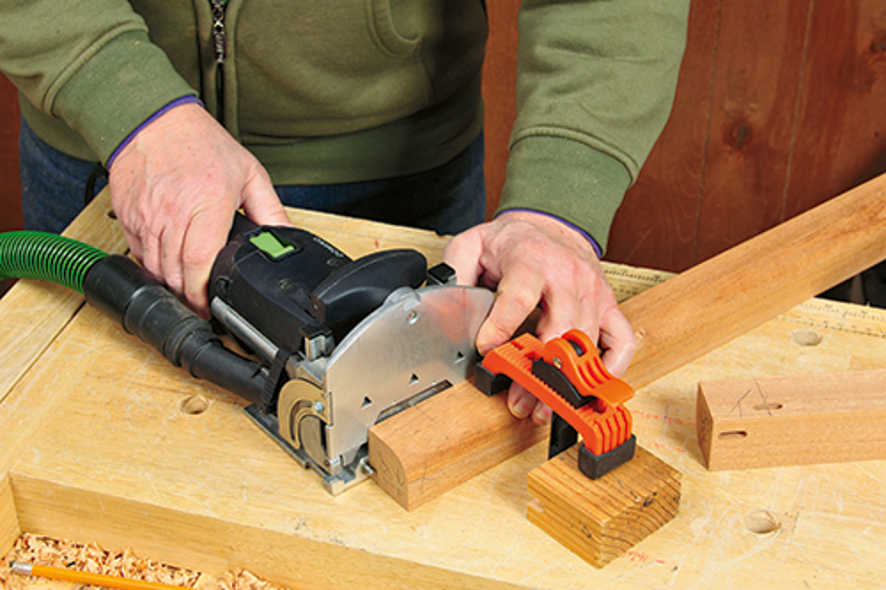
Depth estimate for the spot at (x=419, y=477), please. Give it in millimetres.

Its depth is about 842 mm.

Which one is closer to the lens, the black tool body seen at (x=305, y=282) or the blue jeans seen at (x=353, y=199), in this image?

The nearer one is the black tool body.

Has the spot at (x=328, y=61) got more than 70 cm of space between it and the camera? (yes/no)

Yes.

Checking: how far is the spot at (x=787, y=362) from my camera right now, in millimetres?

The depth is 984 mm.

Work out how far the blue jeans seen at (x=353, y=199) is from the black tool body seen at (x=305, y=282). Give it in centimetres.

Looks like 38.0 cm.

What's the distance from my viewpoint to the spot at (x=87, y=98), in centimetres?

Roughly 102.2 cm.

